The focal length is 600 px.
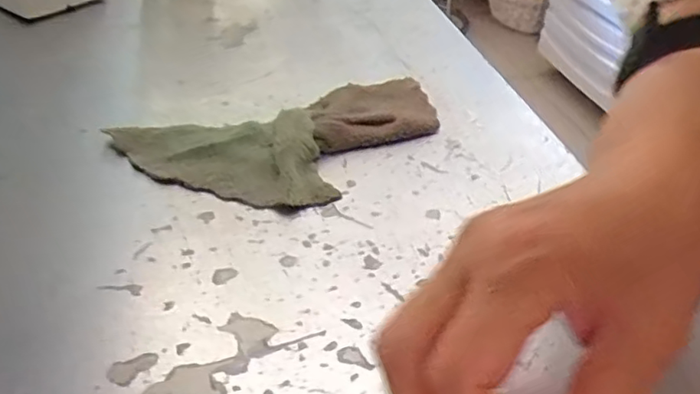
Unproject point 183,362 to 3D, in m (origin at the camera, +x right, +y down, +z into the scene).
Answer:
(-0.075, 0.074, 0.271)

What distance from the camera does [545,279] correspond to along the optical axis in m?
0.177

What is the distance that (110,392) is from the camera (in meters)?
0.257

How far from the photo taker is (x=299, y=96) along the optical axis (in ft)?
1.524

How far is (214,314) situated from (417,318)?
0.131m

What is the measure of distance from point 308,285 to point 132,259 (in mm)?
96

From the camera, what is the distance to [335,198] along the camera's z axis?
368 millimetres

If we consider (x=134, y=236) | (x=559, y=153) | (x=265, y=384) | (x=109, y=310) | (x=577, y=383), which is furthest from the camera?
(x=559, y=153)

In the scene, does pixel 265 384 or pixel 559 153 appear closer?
pixel 265 384

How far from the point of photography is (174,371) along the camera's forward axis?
0.266 m

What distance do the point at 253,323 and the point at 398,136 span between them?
18.6 cm

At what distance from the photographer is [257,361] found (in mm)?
272

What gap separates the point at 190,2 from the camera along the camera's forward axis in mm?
622

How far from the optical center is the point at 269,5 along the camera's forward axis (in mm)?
614

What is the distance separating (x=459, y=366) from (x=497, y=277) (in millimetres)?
29

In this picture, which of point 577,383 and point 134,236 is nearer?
point 577,383

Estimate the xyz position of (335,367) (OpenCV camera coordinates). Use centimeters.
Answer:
(-0.6, 7.6, 27.1)

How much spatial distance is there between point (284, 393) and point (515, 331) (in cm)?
12.3

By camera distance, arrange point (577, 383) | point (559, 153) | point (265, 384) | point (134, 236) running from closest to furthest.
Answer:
point (577, 383)
point (265, 384)
point (134, 236)
point (559, 153)

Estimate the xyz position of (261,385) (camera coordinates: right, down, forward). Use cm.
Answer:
(-3.8, 8.2, 26.2)

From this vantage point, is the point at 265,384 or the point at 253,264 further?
the point at 253,264

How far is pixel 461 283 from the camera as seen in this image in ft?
0.633

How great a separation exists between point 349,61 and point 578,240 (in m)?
0.356
